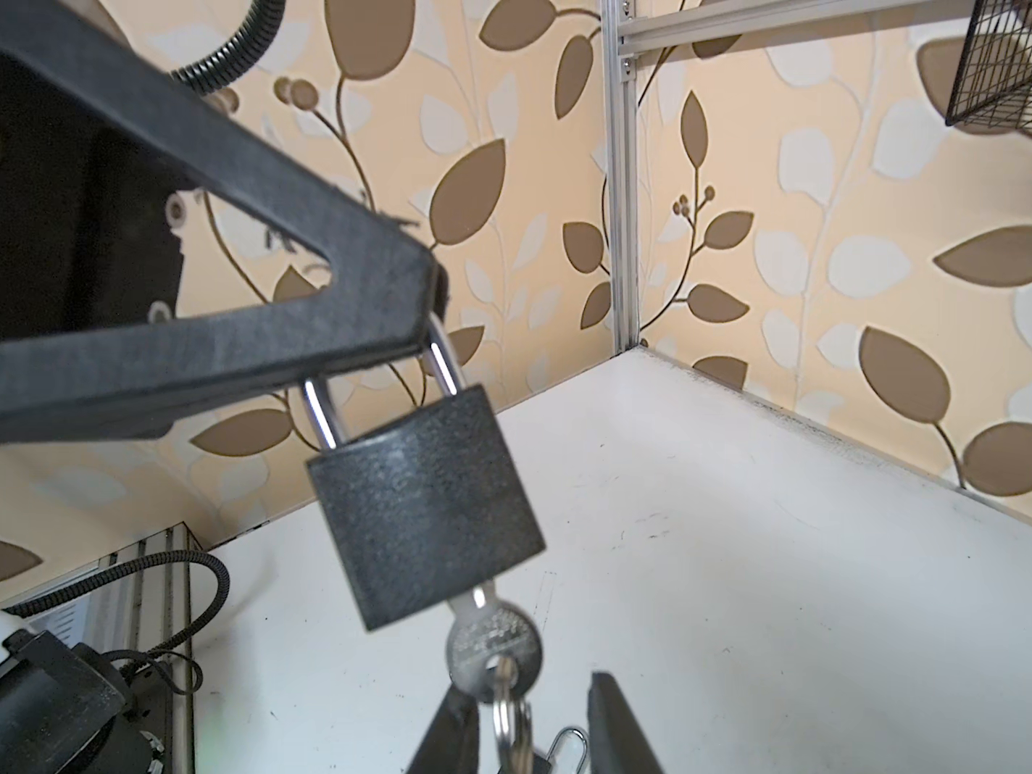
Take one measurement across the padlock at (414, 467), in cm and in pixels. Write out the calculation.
True size ≈ 3.0 cm
Opposite edges: (320, 505), (500, 433)
Size in the image = √((500 - 320)² + (505 - 433)²) = 194 px
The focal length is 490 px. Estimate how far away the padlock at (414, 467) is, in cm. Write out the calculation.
Distance from the camera = focal length · true size / size in the image = 490 · 3.0 / 194 = 7.6 cm
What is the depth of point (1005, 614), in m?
0.395
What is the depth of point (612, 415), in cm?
69.6
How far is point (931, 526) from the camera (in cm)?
47.3
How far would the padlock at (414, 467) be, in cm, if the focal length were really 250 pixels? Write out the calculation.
Distance from the camera = focal length · true size / size in the image = 250 · 3.0 / 194 = 3.9 cm
